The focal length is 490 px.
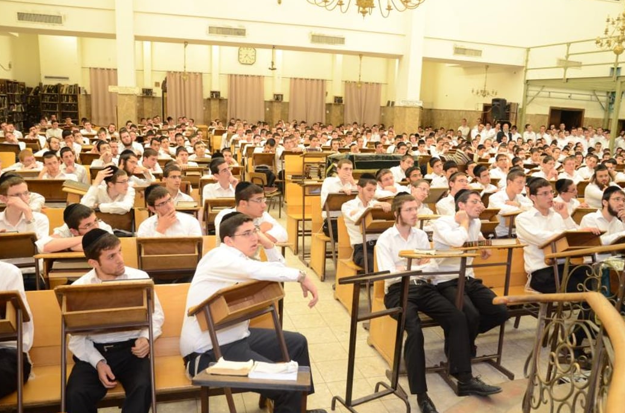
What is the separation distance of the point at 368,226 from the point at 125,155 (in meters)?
3.47

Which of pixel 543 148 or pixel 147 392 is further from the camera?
pixel 543 148

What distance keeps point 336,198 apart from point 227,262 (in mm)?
2868

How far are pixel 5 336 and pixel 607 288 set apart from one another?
12.6ft

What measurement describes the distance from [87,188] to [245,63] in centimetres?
1525

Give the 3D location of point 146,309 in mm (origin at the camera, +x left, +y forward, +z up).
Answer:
(836, 2490, -517)

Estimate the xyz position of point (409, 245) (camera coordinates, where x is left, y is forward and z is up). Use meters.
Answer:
(-0.76, 3.81, -0.30)

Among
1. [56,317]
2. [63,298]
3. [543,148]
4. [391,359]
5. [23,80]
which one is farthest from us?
[23,80]

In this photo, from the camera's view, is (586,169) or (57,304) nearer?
(57,304)

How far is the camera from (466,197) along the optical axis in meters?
3.95

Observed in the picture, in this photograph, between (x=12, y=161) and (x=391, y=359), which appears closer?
(x=391, y=359)

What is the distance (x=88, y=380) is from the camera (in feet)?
8.21

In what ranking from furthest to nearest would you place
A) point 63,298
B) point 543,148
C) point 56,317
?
point 543,148
point 56,317
point 63,298

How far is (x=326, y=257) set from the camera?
6177 millimetres

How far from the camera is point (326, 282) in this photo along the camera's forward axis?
5.43m

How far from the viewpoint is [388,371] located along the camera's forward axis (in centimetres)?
344

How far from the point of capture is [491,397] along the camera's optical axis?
3.30m

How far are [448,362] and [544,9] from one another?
16.7m

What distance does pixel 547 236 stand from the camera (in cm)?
408

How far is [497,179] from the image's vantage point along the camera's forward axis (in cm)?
767

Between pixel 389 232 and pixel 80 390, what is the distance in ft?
7.62

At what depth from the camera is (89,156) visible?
7.96m

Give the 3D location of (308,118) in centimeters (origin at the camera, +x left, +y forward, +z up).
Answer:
(15, 1980, 351)
